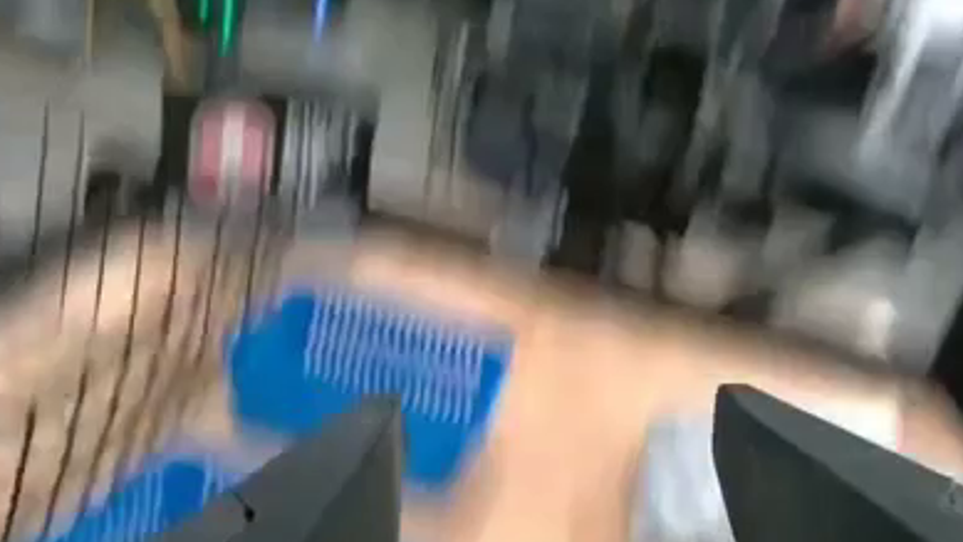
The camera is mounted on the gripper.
### Should you shift left or right to be lined up with the blue basket located at 340,347?
Looks like left.

